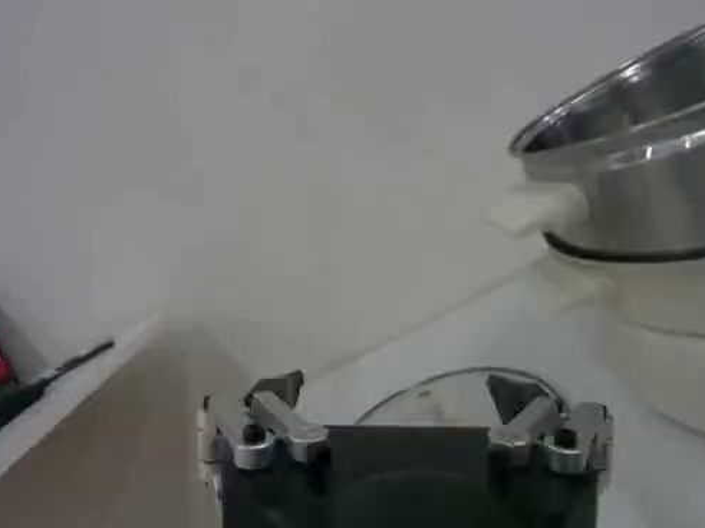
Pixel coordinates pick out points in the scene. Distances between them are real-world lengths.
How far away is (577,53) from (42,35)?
68.8cm

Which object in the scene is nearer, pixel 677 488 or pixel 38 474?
pixel 677 488

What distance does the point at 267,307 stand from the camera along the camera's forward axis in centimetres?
71.7

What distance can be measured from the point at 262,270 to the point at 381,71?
322mm

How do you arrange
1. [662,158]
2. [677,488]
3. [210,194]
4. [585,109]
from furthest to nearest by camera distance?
[210,194] → [585,109] → [677,488] → [662,158]

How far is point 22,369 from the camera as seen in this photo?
2.501 feet

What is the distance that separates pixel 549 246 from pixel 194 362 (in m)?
0.594

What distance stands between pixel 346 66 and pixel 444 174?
0.190 m

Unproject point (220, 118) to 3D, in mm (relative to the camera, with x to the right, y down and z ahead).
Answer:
(-176, -195, 642)

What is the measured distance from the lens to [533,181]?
31.3cm

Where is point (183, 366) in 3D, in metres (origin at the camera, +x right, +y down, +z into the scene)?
(-0.265, 0.161, 0.755)

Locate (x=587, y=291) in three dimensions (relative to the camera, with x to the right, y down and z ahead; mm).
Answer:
(149, 18, 293)

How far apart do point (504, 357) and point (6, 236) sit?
0.716 m

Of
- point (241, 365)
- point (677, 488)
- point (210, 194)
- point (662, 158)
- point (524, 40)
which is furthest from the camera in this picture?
point (241, 365)

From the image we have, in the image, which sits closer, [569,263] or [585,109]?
[569,263]

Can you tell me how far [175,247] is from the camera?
0.698m

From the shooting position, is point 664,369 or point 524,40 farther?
point 524,40

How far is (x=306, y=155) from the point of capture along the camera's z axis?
0.647 meters

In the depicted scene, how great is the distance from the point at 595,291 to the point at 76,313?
0.728 metres

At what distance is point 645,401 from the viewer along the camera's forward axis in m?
0.349

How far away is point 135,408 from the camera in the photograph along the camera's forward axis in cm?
77.9

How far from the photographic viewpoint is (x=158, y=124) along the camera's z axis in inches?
25.58

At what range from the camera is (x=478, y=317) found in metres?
0.629
